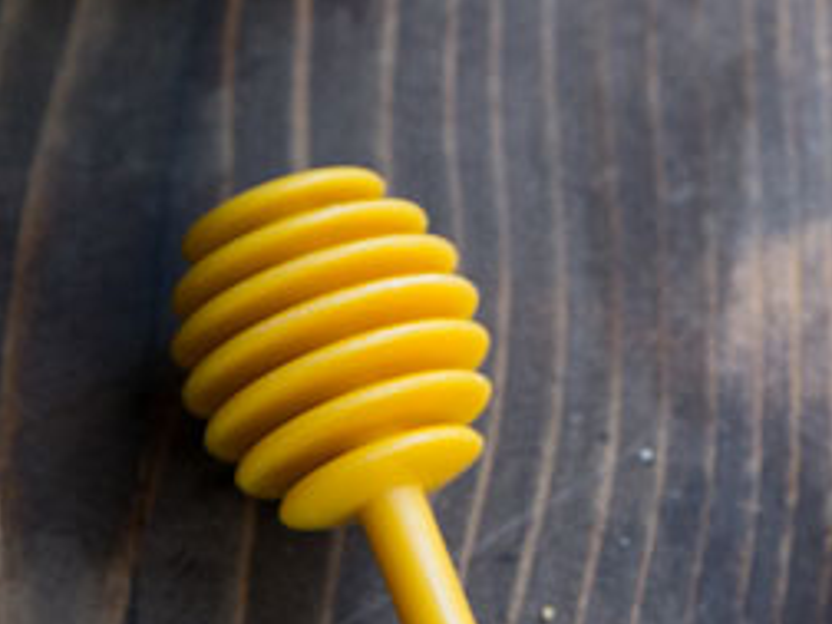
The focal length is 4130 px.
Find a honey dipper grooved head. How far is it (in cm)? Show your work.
Location: (328, 345)
Edges: (269, 183), (384, 490)
Size in pixels = sqrt((384 - 269)**2 + (490 - 183)**2) = 328 px
True size ~ 3.3 cm
Distance from the camera = focal length * true size / size in pixels = 4130 * 3.3 / 328 = 41.6 cm
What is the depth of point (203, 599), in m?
0.438
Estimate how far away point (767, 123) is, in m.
0.462
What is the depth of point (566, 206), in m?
0.457
